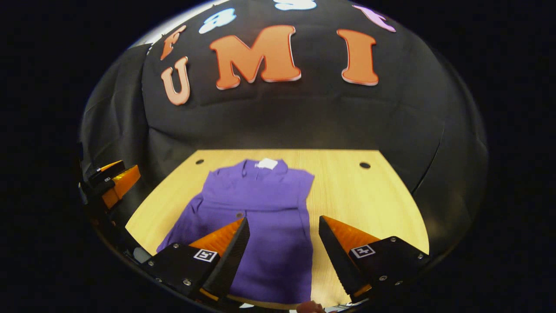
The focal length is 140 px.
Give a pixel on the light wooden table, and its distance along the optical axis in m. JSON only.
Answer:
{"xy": [360, 196], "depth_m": 0.392}

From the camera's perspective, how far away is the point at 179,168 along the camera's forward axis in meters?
0.653

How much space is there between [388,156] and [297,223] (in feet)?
2.195

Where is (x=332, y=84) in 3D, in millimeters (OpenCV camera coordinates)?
(199, -322, 416)

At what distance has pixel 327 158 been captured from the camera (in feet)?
2.079

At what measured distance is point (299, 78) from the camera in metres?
0.420

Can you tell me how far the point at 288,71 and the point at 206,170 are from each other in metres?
0.602

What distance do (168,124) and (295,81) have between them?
80.6 centimetres

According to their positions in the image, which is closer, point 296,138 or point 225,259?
point 225,259

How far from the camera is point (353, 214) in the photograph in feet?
1.071

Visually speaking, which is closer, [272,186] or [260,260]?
[260,260]

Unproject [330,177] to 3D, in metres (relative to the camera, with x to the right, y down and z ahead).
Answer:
(0.198, 0.071, 0.503)

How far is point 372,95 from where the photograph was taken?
1.331 ft

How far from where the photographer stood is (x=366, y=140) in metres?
0.574

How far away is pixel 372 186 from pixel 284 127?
46.2 centimetres

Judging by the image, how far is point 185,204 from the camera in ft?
1.329

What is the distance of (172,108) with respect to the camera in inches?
22.70

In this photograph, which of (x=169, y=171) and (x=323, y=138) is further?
(x=169, y=171)
